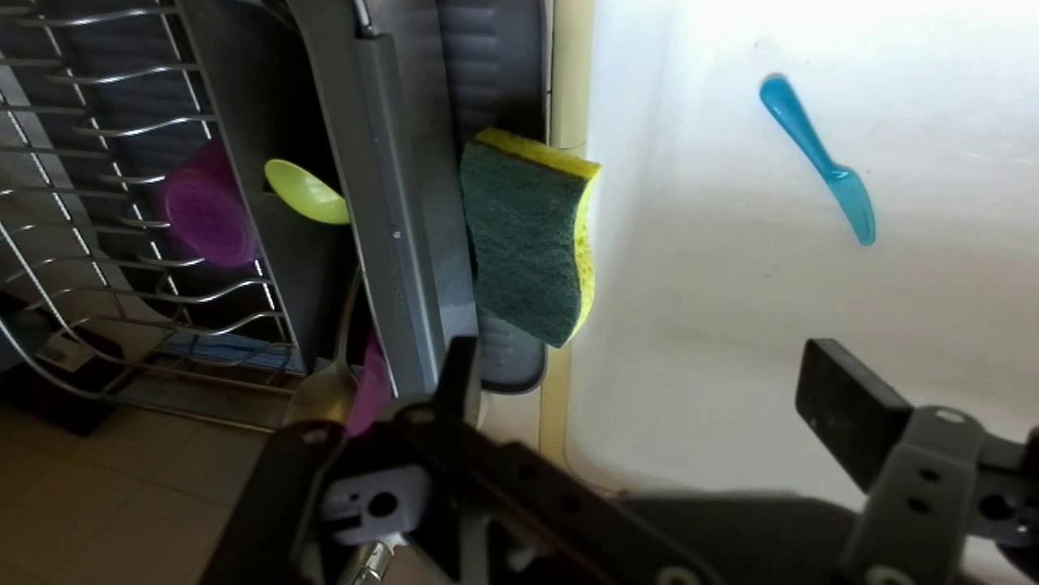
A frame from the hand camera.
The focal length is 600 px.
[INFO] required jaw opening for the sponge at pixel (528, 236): 71 mm
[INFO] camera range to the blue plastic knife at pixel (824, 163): 491 mm
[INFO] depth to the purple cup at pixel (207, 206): 286 mm
